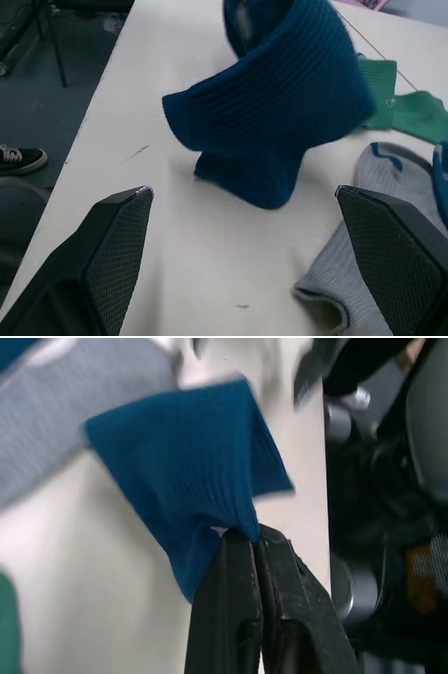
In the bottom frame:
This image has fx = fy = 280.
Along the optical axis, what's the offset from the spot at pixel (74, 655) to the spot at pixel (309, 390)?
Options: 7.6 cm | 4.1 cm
4.1 cm
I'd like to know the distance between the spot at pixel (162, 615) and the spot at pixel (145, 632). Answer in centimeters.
1.4 cm.
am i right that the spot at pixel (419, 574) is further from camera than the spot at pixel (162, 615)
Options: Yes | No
Yes
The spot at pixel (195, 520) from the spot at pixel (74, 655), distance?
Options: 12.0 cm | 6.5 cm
12.0 cm
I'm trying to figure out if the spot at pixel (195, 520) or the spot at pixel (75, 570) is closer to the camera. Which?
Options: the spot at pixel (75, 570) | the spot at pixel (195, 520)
the spot at pixel (195, 520)
